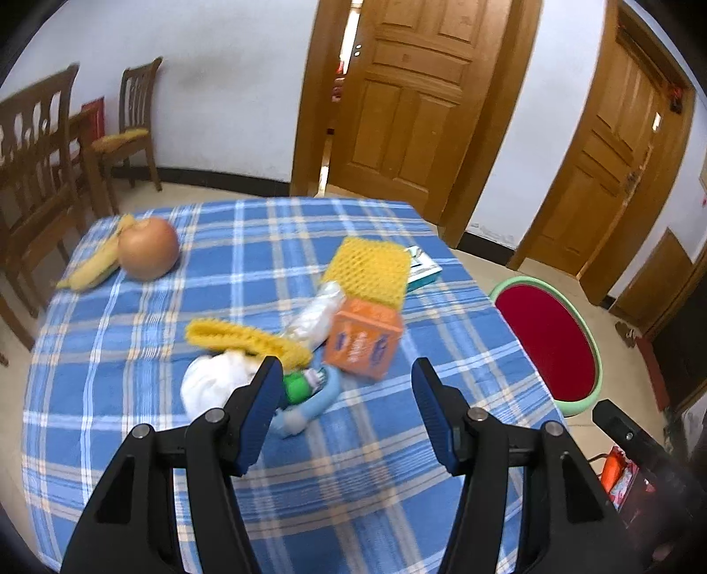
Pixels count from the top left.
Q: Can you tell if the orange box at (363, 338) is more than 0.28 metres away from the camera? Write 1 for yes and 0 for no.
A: 0
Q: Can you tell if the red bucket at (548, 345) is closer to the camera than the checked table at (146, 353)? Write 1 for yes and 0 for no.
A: 0
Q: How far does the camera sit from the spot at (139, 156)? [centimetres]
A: 127.7 centimetres.
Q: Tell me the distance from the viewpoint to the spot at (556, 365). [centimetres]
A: 39.9 centimetres.
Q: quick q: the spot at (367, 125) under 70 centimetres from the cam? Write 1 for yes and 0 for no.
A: 0
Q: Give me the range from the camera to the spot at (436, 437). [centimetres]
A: 7.9 centimetres.
